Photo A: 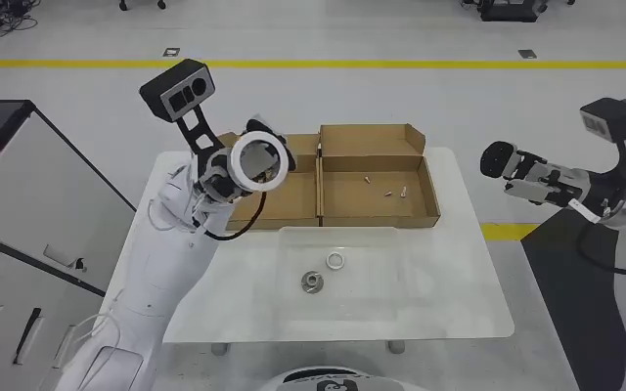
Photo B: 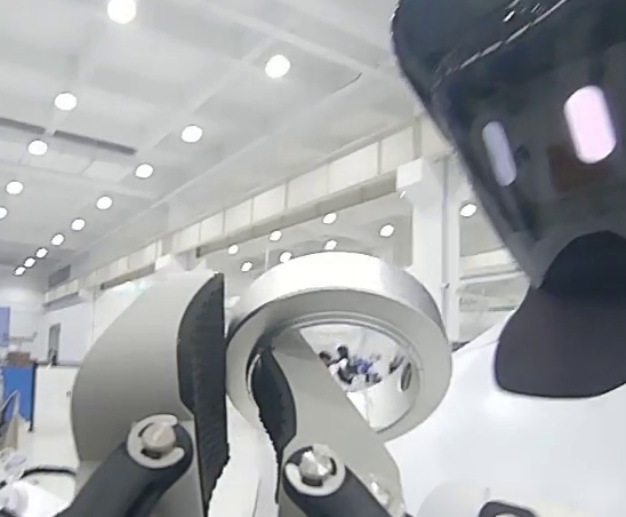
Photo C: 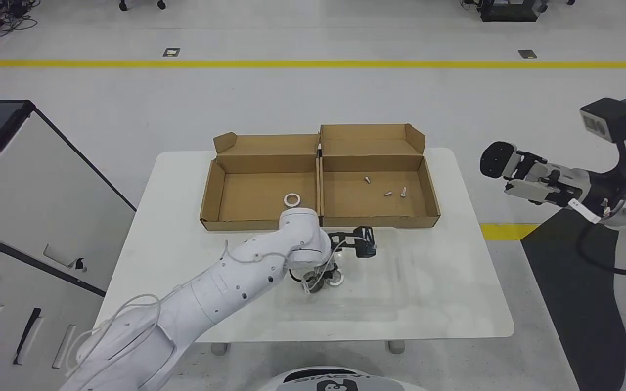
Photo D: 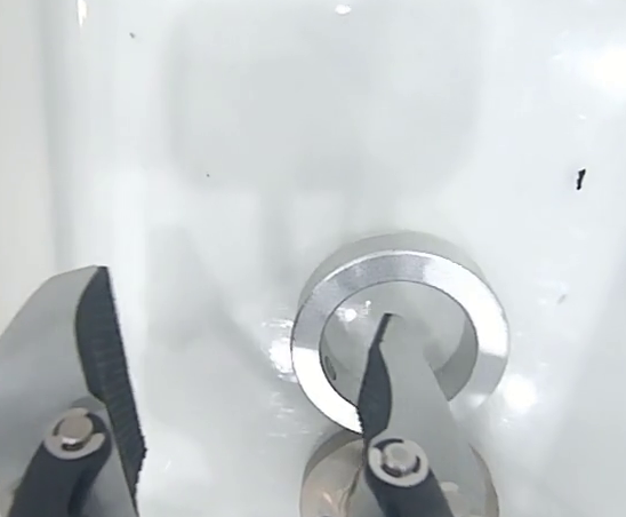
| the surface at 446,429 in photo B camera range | 0.33 m |
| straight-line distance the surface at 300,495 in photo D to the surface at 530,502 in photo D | 0.07 m |
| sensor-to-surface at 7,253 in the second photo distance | 7.48 m |
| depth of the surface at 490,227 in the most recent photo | 0.14 m |
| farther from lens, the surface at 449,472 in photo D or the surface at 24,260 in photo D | The surface at 24,260 in photo D |
